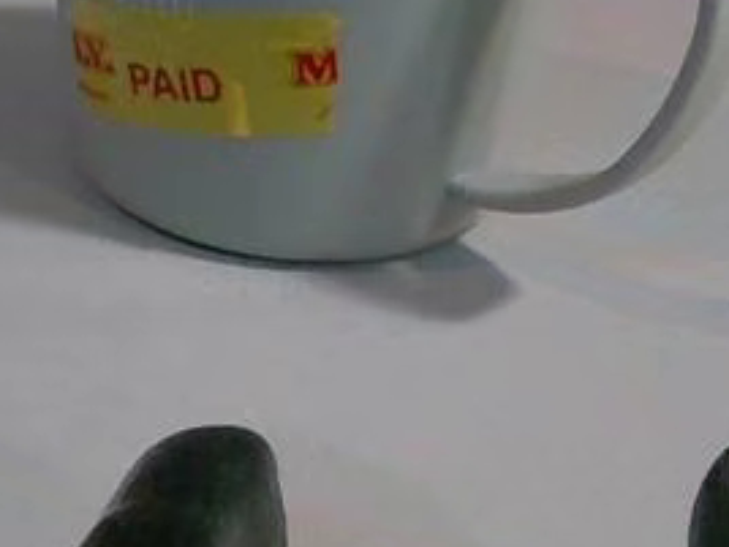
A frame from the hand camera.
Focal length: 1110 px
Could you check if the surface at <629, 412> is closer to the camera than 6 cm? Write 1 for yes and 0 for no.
0
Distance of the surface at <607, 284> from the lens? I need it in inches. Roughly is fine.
7 in
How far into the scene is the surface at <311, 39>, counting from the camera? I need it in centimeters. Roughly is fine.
15 cm
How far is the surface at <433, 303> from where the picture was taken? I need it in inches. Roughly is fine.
6 in
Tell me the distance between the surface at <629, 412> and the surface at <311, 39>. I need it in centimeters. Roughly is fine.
7 cm
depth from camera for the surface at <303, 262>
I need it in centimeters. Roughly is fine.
17 cm
